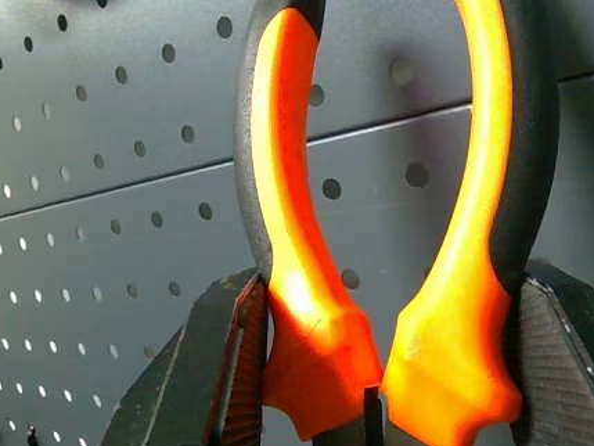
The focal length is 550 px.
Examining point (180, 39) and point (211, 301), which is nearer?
point (211, 301)

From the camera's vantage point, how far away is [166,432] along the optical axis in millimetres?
62

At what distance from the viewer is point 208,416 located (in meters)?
0.063

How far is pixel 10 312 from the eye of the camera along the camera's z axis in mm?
263

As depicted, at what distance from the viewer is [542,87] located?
7.8 centimetres

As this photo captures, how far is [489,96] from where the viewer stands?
0.079 m

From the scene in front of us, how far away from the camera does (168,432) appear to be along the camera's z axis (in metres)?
0.062

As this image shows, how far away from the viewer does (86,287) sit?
221 millimetres

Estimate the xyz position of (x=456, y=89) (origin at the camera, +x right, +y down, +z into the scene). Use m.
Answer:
(0.035, -0.030, 0.120)

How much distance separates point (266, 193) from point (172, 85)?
0.310ft

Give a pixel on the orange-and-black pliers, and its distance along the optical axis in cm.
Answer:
(479, 190), 7.7 cm

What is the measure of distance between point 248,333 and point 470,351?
0.032m

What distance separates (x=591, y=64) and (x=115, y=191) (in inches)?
6.08

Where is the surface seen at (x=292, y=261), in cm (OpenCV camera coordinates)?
(-0.1, 0.6, 8.5)

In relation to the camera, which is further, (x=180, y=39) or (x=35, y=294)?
(x=35, y=294)

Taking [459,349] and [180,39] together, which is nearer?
[459,349]

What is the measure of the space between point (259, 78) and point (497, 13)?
1.52 inches

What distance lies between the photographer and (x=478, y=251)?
7.6cm
